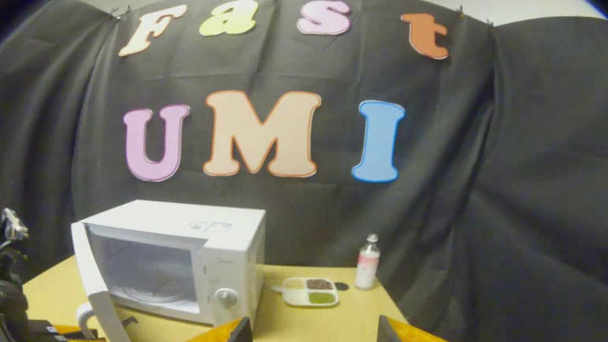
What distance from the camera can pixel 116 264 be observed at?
48.1 centimetres

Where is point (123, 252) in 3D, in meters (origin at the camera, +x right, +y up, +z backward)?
(-0.501, -0.221, -0.531)

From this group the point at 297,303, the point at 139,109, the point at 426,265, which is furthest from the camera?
the point at 426,265

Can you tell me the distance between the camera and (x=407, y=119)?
790 mm

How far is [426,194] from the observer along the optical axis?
2.703 ft

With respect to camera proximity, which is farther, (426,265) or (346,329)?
(426,265)

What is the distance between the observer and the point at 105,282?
16.48 inches

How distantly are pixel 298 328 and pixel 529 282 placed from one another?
2.334ft

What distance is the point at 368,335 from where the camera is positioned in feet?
1.528

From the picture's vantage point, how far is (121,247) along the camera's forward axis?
20.90 inches

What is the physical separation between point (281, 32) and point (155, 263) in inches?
36.78

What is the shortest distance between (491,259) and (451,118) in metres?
0.575

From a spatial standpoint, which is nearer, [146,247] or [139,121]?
[146,247]

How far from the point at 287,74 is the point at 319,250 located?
0.679 meters

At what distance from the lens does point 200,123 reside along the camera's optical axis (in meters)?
0.778

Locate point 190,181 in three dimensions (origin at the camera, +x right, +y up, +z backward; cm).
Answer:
(-37.8, -2.6, -78.9)

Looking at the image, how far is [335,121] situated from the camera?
790 millimetres

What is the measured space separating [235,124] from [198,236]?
0.458 meters

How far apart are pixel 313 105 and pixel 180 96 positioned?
45.2 centimetres

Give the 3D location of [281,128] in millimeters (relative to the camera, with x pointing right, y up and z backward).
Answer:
(-72, 151, -786)

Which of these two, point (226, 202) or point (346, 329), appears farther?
point (226, 202)

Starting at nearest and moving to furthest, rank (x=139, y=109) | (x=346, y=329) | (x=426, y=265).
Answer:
(x=346, y=329), (x=139, y=109), (x=426, y=265)

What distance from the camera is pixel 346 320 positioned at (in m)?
0.526
